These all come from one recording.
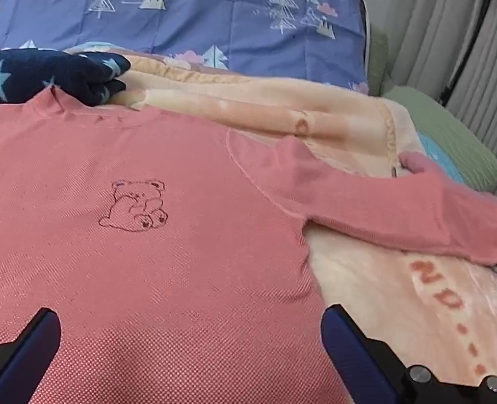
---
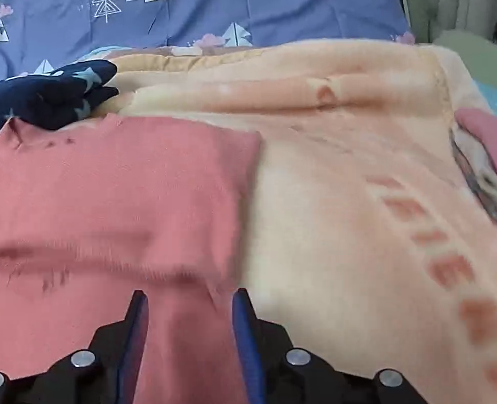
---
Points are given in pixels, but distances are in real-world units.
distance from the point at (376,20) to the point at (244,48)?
Roughly 512 millimetres.
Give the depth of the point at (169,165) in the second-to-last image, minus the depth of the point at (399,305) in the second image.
134 millimetres.
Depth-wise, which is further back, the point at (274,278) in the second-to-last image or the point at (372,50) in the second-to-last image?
The point at (372,50) in the second-to-last image.
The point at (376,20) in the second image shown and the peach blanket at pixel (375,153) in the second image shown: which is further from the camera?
The point at (376,20) in the second image shown.
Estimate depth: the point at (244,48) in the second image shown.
Roughly 600 millimetres.
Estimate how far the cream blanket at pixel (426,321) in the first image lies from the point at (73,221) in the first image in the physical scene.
Roughly 268 millimetres.
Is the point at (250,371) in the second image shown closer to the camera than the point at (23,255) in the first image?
Yes.
